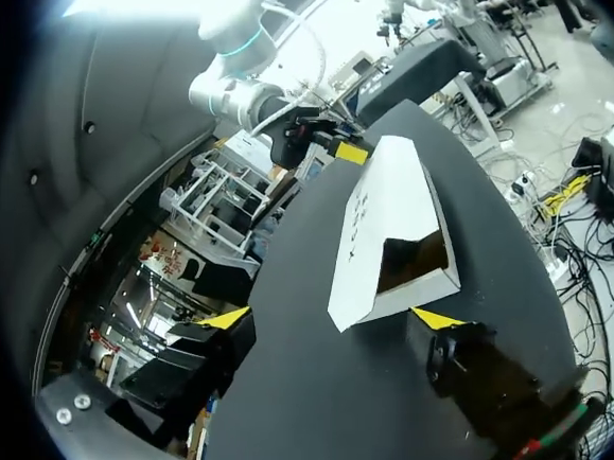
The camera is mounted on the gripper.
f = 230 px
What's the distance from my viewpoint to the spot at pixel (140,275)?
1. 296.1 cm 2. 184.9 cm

1. 296.1 cm

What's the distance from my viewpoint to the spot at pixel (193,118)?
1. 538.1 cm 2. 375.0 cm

2. 375.0 cm

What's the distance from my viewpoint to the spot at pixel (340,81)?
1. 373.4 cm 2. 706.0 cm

1. 373.4 cm

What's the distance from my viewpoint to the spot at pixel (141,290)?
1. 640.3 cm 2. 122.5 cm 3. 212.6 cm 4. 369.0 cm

4. 369.0 cm

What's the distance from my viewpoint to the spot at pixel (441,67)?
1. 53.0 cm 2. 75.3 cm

2. 75.3 cm

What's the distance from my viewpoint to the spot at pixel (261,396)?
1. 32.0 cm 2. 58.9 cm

1. 32.0 cm

